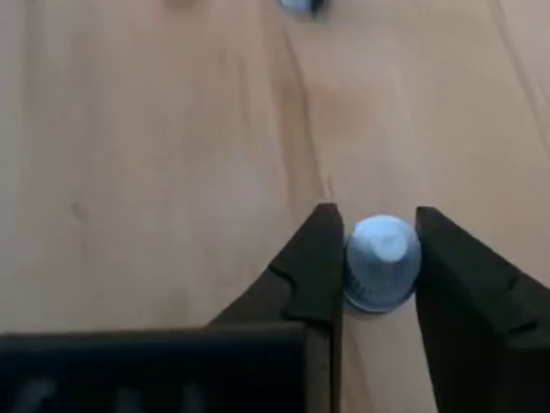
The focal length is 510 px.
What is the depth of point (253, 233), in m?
0.142
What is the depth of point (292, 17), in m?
0.177
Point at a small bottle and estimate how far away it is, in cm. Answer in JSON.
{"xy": [380, 263], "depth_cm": 8.8}
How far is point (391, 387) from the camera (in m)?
0.131
